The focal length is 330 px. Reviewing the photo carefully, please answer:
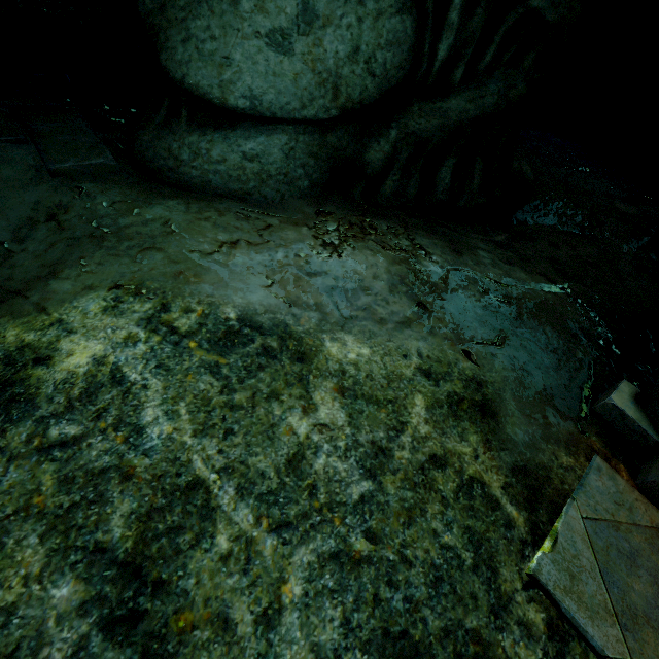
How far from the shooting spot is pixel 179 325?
2264mm

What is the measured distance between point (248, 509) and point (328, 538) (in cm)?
44

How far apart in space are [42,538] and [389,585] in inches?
64.1

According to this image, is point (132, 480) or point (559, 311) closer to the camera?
point (132, 480)

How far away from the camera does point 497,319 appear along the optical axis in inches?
121

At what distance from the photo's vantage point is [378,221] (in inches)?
143

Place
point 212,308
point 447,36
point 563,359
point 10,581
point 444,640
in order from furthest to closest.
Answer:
1. point 447,36
2. point 563,359
3. point 212,308
4. point 444,640
5. point 10,581

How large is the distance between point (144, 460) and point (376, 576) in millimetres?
1327

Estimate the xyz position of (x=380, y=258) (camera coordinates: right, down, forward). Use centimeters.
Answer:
(48, -66, 310)

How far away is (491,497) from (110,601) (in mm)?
2025

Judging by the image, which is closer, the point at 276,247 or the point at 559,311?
the point at 276,247

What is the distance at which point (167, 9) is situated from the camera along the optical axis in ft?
9.14

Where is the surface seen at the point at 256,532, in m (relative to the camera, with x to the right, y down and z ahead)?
(-0.36, 1.02, 1.65)

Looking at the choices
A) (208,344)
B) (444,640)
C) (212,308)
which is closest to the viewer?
(444,640)

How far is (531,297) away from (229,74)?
3573 mm

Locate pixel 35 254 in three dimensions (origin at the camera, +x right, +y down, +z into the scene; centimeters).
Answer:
(-235, -60, 264)

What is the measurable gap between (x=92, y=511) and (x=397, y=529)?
154 centimetres

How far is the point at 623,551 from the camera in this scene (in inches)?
78.1

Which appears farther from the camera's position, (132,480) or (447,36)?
(447,36)

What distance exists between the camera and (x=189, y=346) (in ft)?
7.15

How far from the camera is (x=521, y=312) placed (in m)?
3.24

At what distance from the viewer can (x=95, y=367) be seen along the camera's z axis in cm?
197

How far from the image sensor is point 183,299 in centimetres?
241
